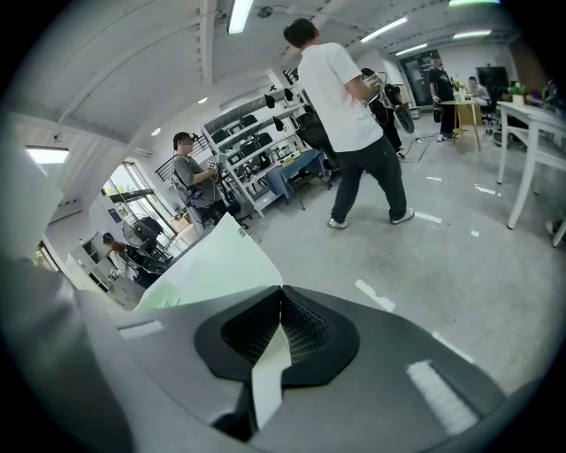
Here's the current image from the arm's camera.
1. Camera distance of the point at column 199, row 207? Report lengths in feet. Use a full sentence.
The photo places the point at column 199, row 207 at a depth of 4.5 ft.
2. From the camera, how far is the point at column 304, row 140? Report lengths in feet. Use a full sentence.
The camera sees the point at column 304, row 140 at a depth of 5.5 ft.
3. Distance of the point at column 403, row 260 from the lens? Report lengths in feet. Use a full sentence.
The point at column 403, row 260 sits 2.4 ft from the camera.
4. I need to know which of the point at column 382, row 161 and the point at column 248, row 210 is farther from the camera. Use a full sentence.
Of the pair the point at column 382, row 161 and the point at column 248, row 210, the one farther out is the point at column 248, row 210.
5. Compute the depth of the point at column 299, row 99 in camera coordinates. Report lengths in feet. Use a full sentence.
From the viewpoint of this photo, the point at column 299, row 99 is 7.4 ft away.
